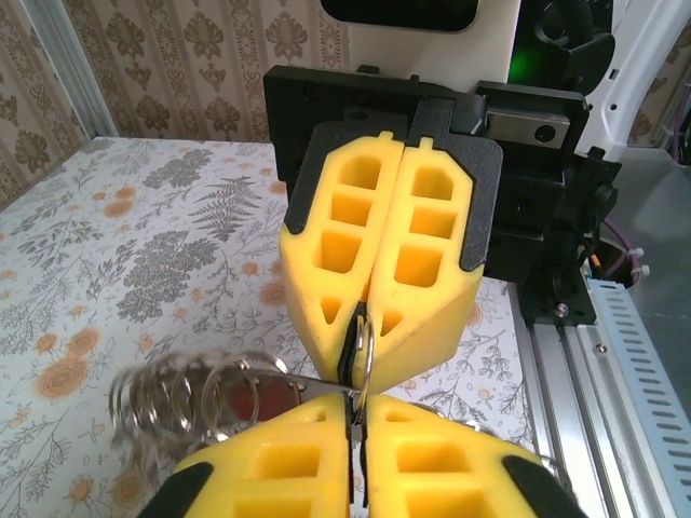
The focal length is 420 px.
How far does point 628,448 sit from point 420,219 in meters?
0.35

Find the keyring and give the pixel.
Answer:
(366, 338)

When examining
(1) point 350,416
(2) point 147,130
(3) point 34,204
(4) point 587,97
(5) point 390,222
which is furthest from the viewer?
(2) point 147,130

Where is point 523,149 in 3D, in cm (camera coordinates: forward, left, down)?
(13.6, -5.6, -3.6)

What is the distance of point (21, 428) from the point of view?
1.188 feet

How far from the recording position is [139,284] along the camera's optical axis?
489 millimetres

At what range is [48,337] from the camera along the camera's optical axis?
0.43 meters

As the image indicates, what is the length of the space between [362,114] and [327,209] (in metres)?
0.04

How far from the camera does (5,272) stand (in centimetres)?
51.0

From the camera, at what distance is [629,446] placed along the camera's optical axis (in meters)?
0.34

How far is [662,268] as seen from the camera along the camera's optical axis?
48.2cm

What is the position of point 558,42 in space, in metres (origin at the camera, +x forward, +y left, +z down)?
(0.215, -0.108, -0.112)

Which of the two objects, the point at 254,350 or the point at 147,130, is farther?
the point at 147,130

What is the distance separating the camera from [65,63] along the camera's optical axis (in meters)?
0.73

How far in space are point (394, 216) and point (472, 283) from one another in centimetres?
2.5

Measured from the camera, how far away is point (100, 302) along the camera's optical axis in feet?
1.54

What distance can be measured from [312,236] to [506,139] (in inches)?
2.97

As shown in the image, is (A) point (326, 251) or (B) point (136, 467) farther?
(B) point (136, 467)
